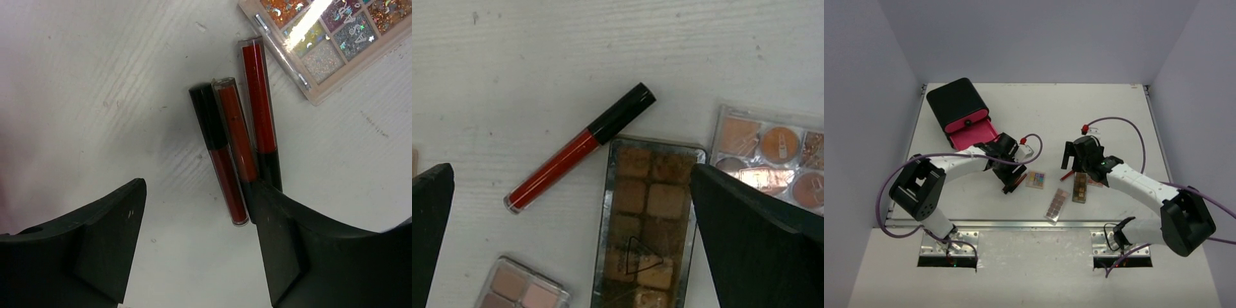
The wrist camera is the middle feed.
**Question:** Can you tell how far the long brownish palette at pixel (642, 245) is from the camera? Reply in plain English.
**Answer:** The long brownish palette at pixel (642, 245) is at a depth of 223 millimeters.

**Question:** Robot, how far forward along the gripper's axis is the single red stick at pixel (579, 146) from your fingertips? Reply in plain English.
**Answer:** Along the gripper's pointing direction, the single red stick at pixel (579, 146) lies ahead of the fingertips by 52 millimeters.

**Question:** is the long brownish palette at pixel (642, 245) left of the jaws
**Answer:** No

